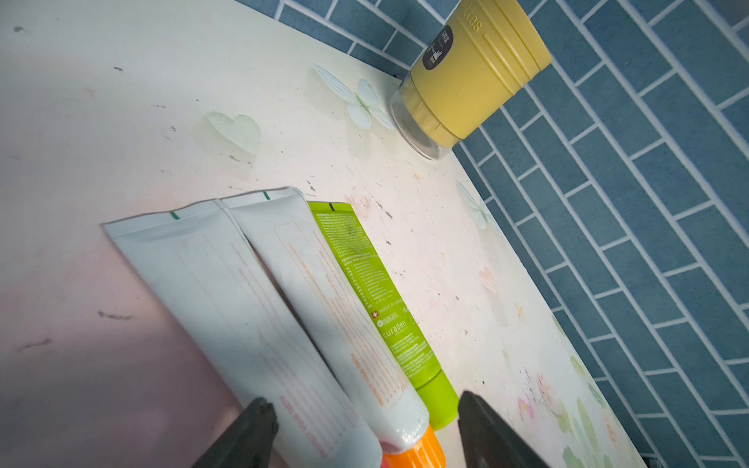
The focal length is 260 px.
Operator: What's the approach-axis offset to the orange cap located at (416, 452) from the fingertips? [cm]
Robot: 0.8
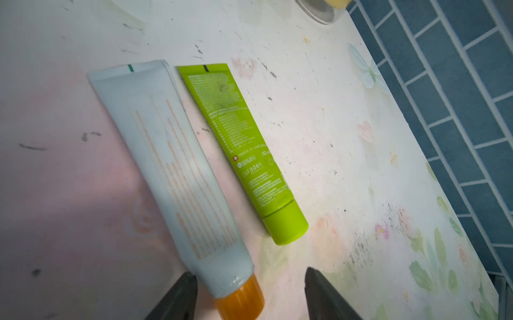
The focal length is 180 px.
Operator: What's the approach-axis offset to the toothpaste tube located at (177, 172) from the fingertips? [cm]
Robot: 3.7
